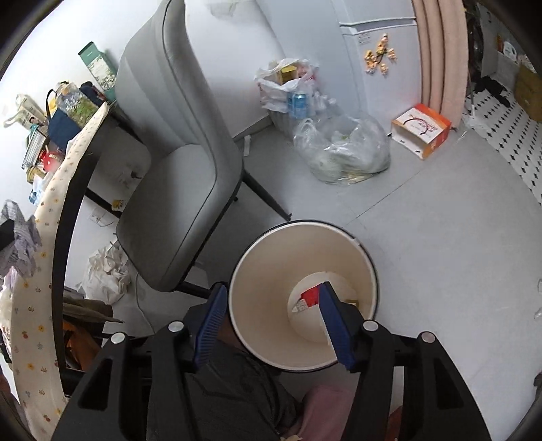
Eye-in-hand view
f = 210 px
If I drew a straight line from the point at (332, 240) to the bin at pixel (308, 351), how long would it be? Tell me briefly.
Around 225 millimetres.
If I drew a straight line from the point at (432, 230) to the point at (113, 256), how long would it be? Tell me briefly.
Around 1802 millimetres.
If I drew a straight line from the point at (144, 330) to the point at (141, 301), how long would it be? Tell me briefly.
Around 183 millimetres.
